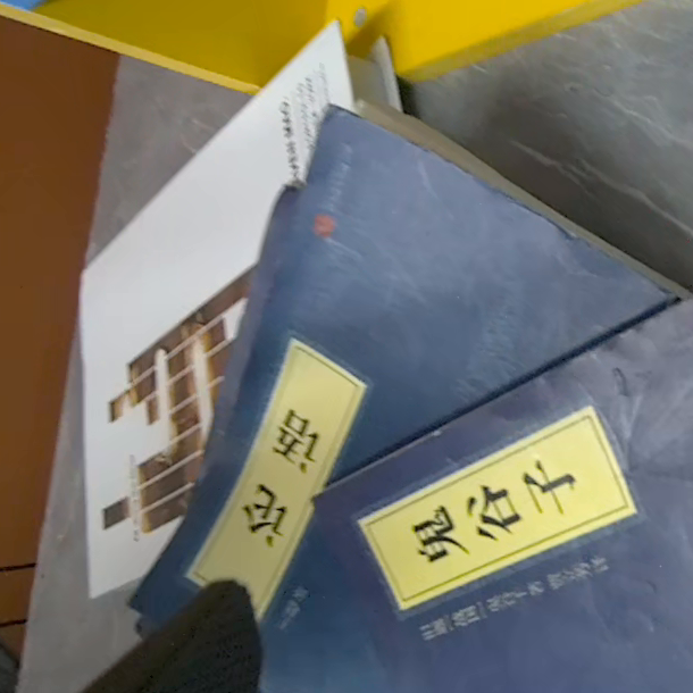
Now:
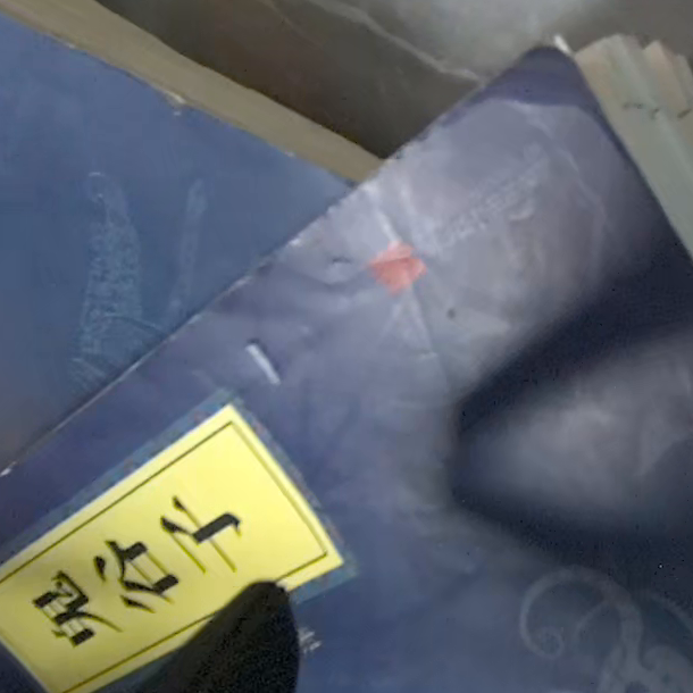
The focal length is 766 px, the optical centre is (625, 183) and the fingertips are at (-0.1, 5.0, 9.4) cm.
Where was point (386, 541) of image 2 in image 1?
[667, 500]
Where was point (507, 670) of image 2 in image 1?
out of view
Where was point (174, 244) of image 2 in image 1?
[548, 316]
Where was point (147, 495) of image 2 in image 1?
[520, 458]
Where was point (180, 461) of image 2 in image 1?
[549, 437]
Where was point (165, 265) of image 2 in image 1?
[537, 327]
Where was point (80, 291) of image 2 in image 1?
[474, 339]
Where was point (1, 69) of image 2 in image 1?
[471, 208]
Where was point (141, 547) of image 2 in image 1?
[504, 492]
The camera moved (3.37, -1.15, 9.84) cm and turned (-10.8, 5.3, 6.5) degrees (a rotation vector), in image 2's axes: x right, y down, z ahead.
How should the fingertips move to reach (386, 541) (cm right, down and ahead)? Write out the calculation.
Match in image 1: (667, 500)
Lens distortion: small
Without the rotation = (667, 500) rotated by (10.8, -5.3, -6.5) degrees = (621, 339)
Shift in x = 621 - 386 = 235 px
Pixels from centre = 621 - 625 = -4 px
Depth = (focal length * move right - pixels from centre * move ahead) / shift = (766 * 3.37 - (-4) * 9.84) / 235 = (2581.42 - (-39.36)) / 235 = 2620.78 / 235 = 11.2 cm
Right of the camera ≈ -3.5 cm
Down from the camera ≈ 4.9 cm
From the fingertips = (right, down, depth) - fingertips = (-3.5, 4.9, 11.2) - (-0.1, 5.0, 9.4) = (-3.4, -0.1, 1.8) cm
Between the fingers? no
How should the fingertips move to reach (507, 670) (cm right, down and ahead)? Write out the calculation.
Match in image 1: out of view, so can't triangulate
Depth ≈ 11.4 cm
Right of the camera ≈ -1.8 cm
Down from the camera ≈ 6.8 cm
From the fingertips = (right, down, depth) - fingertips = (-1.8, 6.8, 11.4) - (-0.1, 5.0, 9.4) = (-1.7, 1.8, 2.0) cm
Between the fingers? no
